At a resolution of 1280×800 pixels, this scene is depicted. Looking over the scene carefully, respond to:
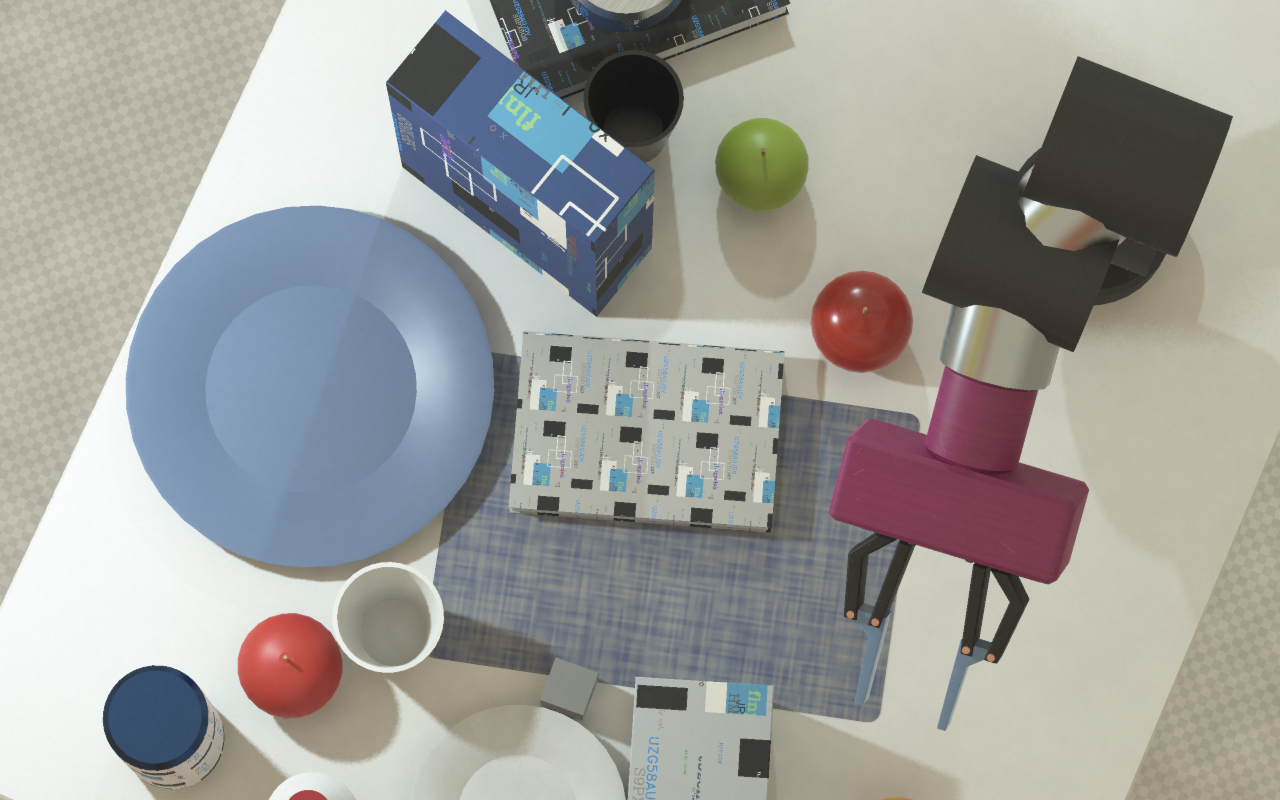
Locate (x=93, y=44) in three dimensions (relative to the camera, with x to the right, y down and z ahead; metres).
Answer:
(-0.487, -0.317, 3.920)

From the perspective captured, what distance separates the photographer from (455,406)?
2.89 metres

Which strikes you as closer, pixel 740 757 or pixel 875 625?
pixel 875 625

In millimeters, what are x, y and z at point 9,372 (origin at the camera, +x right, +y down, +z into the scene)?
(-553, -24, 3864)

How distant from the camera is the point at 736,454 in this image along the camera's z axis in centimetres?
287.3

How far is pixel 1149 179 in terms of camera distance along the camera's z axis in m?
2.40

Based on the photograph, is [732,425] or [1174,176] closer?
[1174,176]

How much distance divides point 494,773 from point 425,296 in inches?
12.50

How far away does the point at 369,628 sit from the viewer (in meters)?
2.87

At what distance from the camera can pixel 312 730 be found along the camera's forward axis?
2.86 metres

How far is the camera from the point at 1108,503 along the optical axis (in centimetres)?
288.9

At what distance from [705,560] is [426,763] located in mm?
226

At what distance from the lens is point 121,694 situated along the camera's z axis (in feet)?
8.98

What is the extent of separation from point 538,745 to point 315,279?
34.3 cm

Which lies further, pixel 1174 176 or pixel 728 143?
pixel 728 143

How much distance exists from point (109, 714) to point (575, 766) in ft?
1.02

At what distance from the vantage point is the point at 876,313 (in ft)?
9.35
